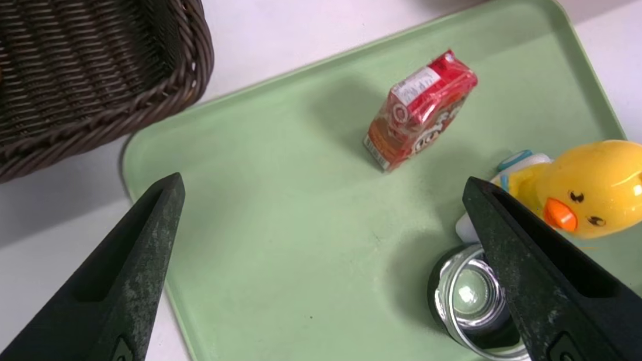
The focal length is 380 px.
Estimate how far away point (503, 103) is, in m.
0.316
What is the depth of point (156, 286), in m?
0.096
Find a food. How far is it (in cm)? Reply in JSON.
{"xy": [424, 101], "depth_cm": 21.3}
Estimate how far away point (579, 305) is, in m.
0.072
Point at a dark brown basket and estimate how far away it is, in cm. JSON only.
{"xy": [103, 50], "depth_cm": 29.2}
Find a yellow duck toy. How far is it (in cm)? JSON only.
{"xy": [593, 191], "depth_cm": 19.6}
